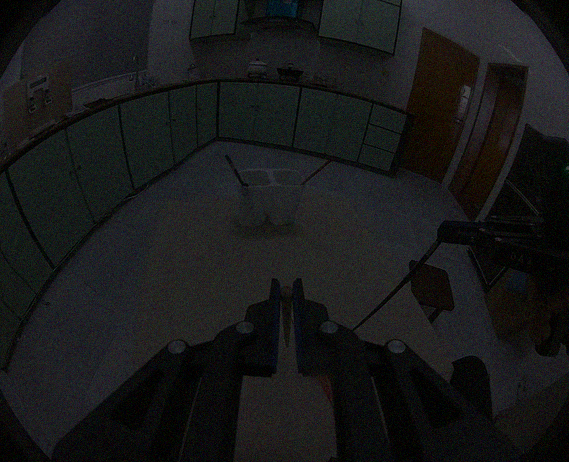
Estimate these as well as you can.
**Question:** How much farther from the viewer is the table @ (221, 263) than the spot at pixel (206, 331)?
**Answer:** Approximately 11cm

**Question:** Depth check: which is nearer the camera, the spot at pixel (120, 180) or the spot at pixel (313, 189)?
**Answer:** The spot at pixel (120, 180)

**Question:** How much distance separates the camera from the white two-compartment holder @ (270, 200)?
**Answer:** Approximately 49cm

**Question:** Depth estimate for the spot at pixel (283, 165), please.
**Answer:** Approximately 203cm

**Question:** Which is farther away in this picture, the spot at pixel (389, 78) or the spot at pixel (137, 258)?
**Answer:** The spot at pixel (389, 78)

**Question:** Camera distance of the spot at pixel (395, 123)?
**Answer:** Approximately 182cm

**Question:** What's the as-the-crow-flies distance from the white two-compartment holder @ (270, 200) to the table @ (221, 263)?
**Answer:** Approximately 18cm

